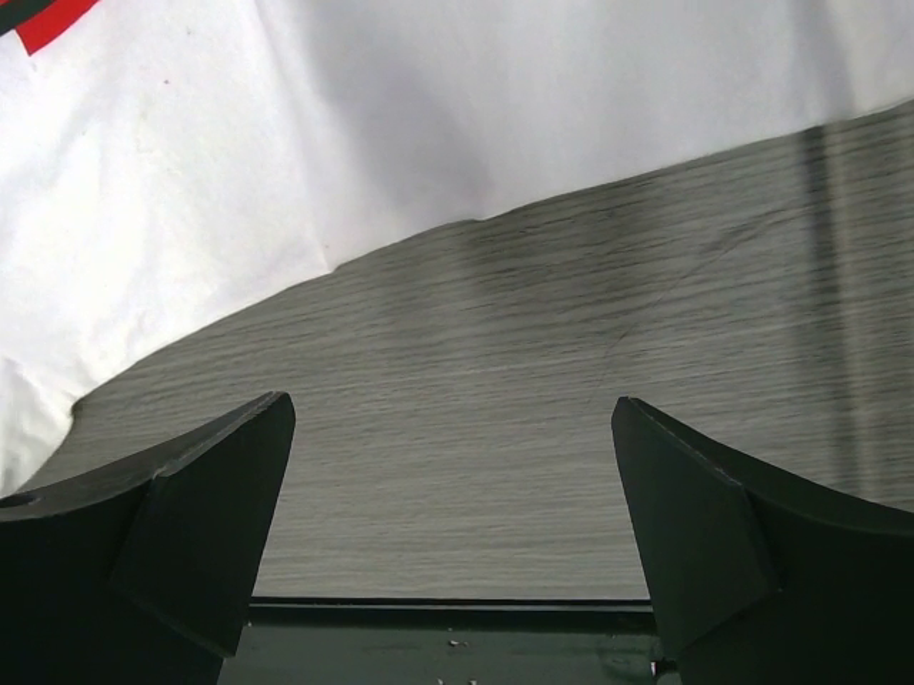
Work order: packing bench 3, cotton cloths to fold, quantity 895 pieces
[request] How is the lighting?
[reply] Fairly even, with soft shadows
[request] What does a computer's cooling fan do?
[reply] It moves air to carry heat away from the components.
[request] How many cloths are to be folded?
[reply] The work order lists 895 pieces.
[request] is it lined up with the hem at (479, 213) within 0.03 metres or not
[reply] yes
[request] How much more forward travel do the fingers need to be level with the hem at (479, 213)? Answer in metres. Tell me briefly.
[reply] The hem at (479, 213): 0.07 metres.
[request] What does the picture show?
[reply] A white cloth with a bit of red and black at one corner lies on a grey wood-grain surface, with two dark gripper jaws in the foreground.
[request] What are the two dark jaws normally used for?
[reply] Gripping and holding objects
